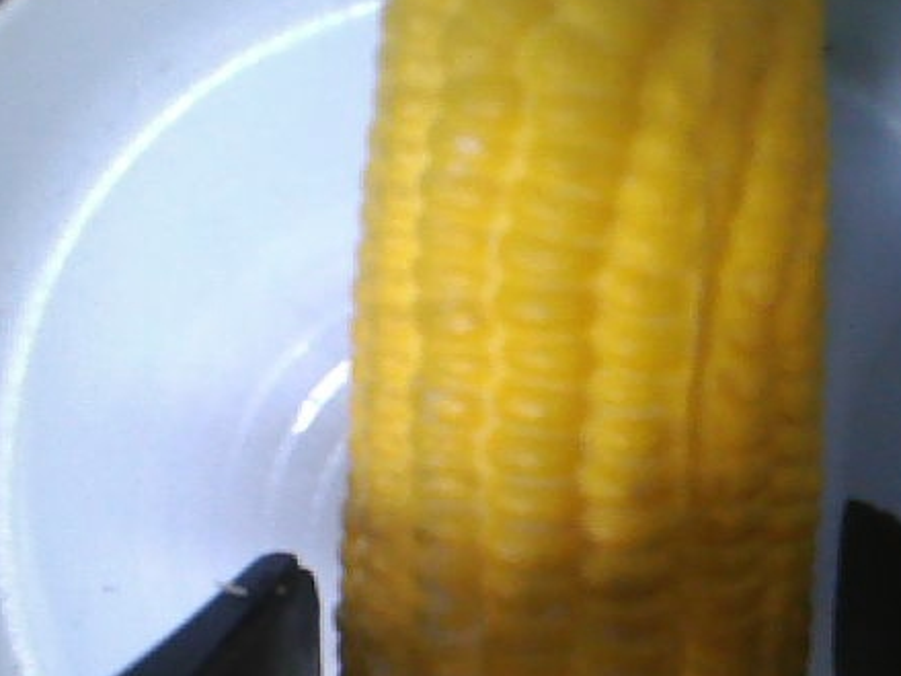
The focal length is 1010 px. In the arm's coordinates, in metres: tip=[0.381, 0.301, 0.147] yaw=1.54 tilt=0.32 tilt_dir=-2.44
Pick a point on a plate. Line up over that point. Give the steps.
Plate: at (140, 142)
Where the gripper would land: (589, 621)
Gap right in the picture ≈ -0.060 m
Gap up in the picture ≈ 0.057 m
Picture right, in the arm's axes = (cos(yaw), sin(yaw)) = (cos(1.54), sin(1.54)) = (0.031, 1.000)
Picture up, in the arm's axes = (-sin(yaw), cos(yaw)) = (-1.000, 0.031)
Move = gap right · picture right + gap up · picture up = -0.060 · (0.031, 1.000) + 0.057 · (-1.000, 0.031) = (-0.059, -0.058) m
New position = tip + move = (0.381, 0.301) + (-0.059, -0.058) = (0.322, 0.243) m
Distance to move = √((-0.059)² + (-0.058)²) = 0.083 m
Lined up to begin with (within 0.02 m)? 0.083 ≥ 0.02, so no
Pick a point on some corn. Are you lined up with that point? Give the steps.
Corn: at (585, 335)
Where the gripper would land: (589, 621)
Gap right in the picture ≈ 0.007 m
Gap up in the picture ≈ 0.036 m
Picture right, in the arm's axes = (cos(yaw), sin(yaw)) = (cos(1.54), sin(1.54)) = (0.031, 1.000)
Picture up, in the arm's axes = (-sin(yaw), cos(yaw)) = (-1.000, 0.031)
Move = gap right · picture right + gap up · picture up = 0.007 · (0.031, 1.000) + 0.036 · (-1.000, 0.031) = (-0.036, 0.008) m
New position = tip + move = (0.381, 0.301) + (-0.036, 0.008) = (0.345, 0.309) m
Distance to move = √((-0.036)² + 0.008²) = 0.037 m
Lined up (within 0.02 m)? 0.037 ≥ 0.02, so no
